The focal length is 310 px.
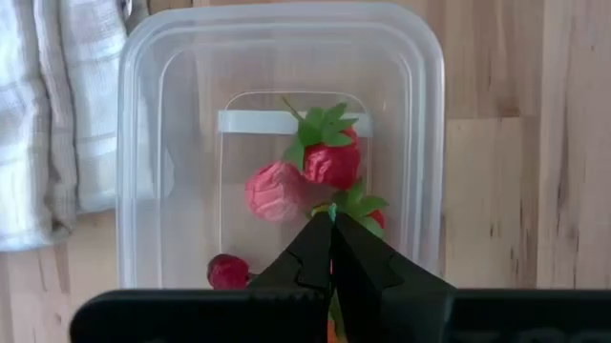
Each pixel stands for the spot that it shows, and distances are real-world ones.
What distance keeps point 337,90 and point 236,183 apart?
0.246 feet

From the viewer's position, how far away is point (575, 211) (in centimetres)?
15.1

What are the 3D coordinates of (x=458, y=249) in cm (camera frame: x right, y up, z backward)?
(7.9, -3.9, -16.0)

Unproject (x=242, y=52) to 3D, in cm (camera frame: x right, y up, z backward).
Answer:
(-3.6, 6.6, -16.7)

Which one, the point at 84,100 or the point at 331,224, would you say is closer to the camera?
the point at 331,224

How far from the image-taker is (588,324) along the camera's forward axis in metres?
0.036

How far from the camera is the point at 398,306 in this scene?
5.0 centimetres

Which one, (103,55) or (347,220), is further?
(103,55)

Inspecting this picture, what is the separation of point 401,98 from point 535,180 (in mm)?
78

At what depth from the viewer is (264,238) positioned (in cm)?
17.2

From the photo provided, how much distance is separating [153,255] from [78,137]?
0.077 meters

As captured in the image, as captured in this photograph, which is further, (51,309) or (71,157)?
(51,309)

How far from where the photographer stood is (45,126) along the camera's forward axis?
15.9 centimetres

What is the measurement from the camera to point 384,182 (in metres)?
0.162

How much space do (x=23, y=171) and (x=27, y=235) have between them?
3.3 cm

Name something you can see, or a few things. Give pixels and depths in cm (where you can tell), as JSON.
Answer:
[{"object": "pink round berry", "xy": [277, 191], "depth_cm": 14.7}, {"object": "tupperware", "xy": [143, 113]}]

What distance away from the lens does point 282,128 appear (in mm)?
167

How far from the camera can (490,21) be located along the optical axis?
0.151 metres
